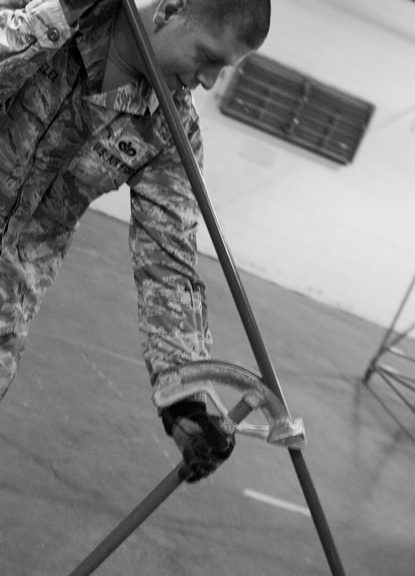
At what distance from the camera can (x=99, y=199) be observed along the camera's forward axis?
9.39 metres

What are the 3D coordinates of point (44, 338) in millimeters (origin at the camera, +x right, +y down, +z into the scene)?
(-994, 308, 4443)

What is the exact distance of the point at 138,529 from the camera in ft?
9.91

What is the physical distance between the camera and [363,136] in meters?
9.84

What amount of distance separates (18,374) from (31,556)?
1.39 m

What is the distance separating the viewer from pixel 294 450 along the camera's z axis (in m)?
1.74

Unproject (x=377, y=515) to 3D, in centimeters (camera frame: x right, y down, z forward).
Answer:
(98, 131, 427)

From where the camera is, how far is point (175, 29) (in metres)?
1.75

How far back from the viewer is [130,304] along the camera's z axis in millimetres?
5874

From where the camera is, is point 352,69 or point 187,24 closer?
point 187,24

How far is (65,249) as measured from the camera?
6.58 ft

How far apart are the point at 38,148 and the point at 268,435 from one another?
0.89 m

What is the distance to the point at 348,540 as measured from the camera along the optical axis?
12.5 ft

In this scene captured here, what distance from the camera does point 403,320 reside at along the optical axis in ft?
34.5

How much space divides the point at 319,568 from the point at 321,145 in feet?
23.6

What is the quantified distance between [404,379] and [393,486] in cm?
247

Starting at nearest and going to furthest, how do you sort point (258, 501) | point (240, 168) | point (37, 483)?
point (37, 483), point (258, 501), point (240, 168)

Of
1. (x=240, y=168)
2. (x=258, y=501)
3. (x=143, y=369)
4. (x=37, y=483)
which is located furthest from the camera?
(x=240, y=168)

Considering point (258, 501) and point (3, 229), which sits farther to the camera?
point (258, 501)

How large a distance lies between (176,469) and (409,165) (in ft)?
30.0

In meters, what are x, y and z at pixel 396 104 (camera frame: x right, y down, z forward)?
(2.56, -2.48, 9.92)

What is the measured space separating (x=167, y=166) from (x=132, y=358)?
298 centimetres

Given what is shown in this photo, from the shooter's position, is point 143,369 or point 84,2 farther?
point 143,369
